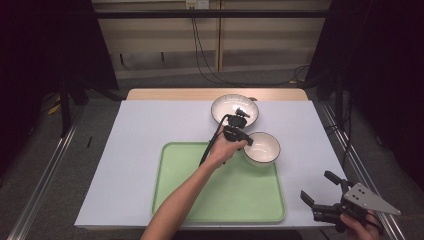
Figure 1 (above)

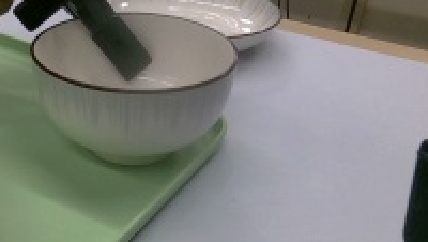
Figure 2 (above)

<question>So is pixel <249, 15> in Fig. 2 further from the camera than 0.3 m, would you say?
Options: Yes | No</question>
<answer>Yes</answer>
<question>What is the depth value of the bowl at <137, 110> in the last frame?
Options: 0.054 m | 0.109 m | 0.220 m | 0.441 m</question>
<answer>0.220 m</answer>
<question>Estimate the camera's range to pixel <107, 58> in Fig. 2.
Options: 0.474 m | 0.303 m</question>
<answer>0.303 m</answer>
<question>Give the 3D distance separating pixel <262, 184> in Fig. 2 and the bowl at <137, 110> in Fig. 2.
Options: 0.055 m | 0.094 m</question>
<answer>0.094 m</answer>
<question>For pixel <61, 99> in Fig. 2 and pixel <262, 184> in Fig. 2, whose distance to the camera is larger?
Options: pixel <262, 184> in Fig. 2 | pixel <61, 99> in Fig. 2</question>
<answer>pixel <262, 184> in Fig. 2</answer>
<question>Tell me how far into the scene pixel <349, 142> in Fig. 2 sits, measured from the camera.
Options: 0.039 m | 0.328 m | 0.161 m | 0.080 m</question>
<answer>0.328 m</answer>
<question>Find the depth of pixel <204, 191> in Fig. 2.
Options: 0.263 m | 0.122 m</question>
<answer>0.263 m</answer>
